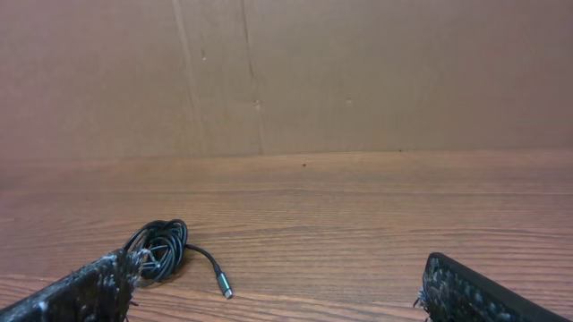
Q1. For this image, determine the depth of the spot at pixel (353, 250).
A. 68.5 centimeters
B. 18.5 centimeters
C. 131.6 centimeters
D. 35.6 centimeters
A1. D

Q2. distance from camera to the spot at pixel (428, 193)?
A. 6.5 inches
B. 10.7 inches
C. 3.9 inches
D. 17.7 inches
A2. D

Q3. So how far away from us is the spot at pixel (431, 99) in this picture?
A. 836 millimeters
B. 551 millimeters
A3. B

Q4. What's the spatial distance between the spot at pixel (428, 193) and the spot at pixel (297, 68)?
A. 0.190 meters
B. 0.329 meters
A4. B

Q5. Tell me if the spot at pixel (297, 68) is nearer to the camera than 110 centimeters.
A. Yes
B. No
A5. A

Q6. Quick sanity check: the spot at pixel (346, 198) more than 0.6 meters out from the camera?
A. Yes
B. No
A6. B

